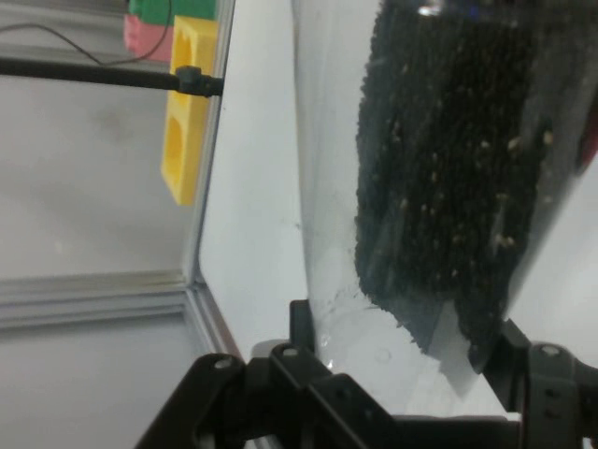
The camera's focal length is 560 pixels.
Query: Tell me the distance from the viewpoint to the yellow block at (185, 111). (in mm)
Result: The yellow block at (185, 111) sits about 961 millimetres away.
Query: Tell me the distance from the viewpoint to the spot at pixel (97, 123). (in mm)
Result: The spot at pixel (97, 123) sits about 1666 millimetres away.
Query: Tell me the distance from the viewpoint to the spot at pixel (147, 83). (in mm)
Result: The spot at pixel (147, 83) sits about 750 millimetres away.
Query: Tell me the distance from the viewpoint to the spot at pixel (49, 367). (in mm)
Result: The spot at pixel (49, 367) sits about 861 millimetres away.
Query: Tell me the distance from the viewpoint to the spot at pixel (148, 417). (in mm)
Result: The spot at pixel (148, 417) sits about 825 millimetres away.
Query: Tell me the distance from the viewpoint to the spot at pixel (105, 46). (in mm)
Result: The spot at pixel (105, 46) sits about 2560 millimetres away.
